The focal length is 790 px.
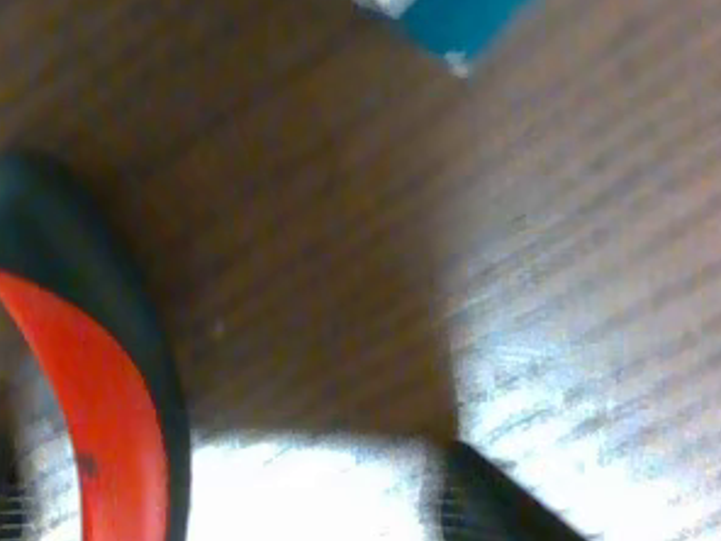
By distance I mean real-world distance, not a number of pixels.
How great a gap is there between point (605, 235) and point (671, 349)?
17 mm

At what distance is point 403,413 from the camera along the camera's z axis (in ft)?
0.314

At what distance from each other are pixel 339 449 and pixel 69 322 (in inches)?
1.45

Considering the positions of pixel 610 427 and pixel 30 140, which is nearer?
pixel 30 140

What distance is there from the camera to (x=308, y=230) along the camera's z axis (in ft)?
0.280

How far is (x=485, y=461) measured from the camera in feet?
0.309

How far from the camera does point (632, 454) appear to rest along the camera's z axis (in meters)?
0.102

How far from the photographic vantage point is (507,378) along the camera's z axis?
3.77 inches

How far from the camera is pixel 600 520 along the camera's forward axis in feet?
0.345

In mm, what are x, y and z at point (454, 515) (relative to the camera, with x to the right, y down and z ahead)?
(9, 26, 89)

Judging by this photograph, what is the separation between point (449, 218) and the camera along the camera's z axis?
87 mm

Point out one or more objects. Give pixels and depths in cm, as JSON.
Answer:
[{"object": "pliers", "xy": [93, 393], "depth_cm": 7.8}]

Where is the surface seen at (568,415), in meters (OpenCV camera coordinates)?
(0.024, 0.017, 0.099)

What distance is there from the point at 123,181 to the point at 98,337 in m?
0.016

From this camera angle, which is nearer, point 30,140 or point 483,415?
point 30,140

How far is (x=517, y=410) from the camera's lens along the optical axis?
0.320 ft
